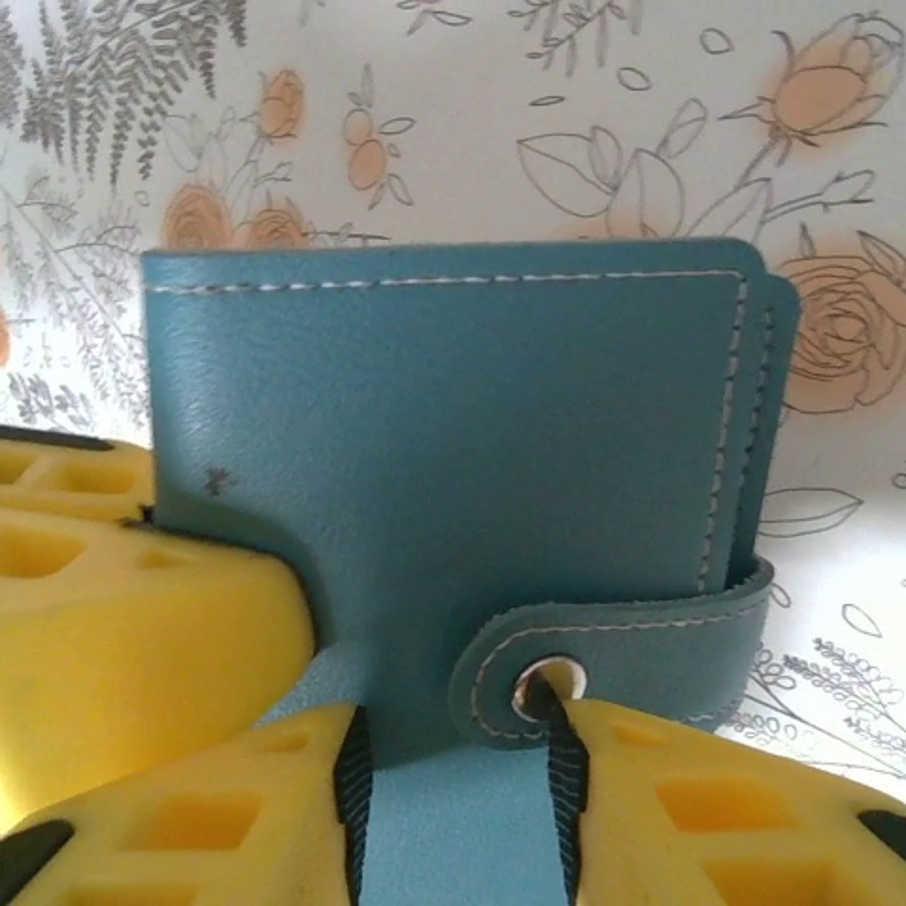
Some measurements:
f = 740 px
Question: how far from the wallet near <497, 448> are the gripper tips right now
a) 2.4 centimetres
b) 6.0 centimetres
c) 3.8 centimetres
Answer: c)

